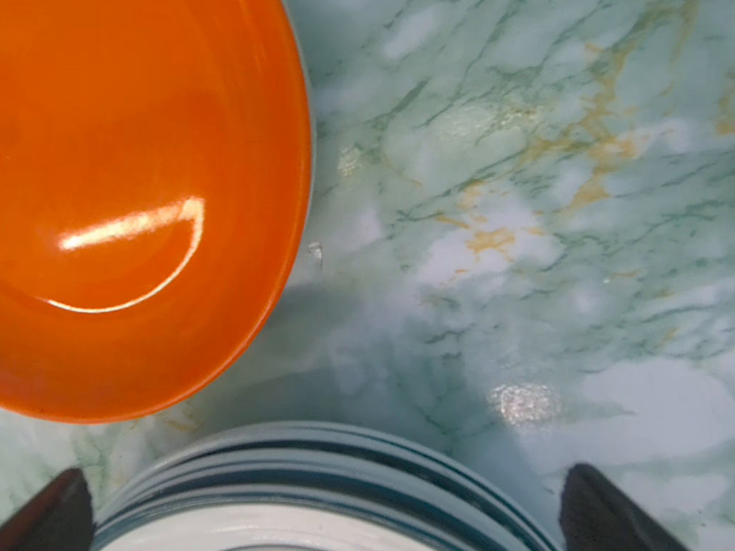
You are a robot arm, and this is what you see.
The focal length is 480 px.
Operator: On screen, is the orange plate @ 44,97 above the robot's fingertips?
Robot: Yes.
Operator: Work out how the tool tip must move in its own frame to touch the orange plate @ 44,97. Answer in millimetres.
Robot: In the gripper's own frame, the offset from the fingertips to the orange plate @ 44,97 is 80 mm to the left, 54 mm up and 79 mm forward.
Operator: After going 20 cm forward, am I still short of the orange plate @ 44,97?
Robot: No.
